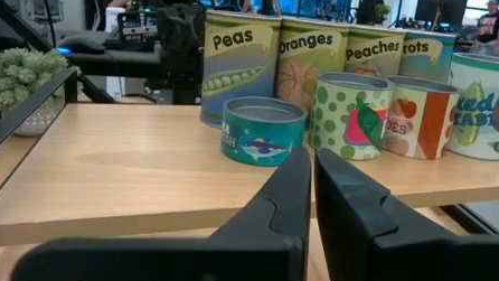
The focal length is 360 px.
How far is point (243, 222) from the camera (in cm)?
6.3
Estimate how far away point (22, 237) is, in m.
0.168
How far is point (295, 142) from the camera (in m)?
0.262
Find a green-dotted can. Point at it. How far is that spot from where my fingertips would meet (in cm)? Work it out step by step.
Where the fingertips would meet: at (315, 161), depth ≈ 10.9 cm
Green-dotted can: at (354, 95), depth ≈ 27.2 cm
Ahead = object depth - fingertip depth = 27.2 - 10.9 = 16.3 cm
Right of the fingertips ≈ 4.5 cm
Down from the fingertips ≈ -2.1 cm
Total distance = √(ahead² + right² + down²) = √(16.3² + 4.5² + (-2.1)²) = 17.0 cm
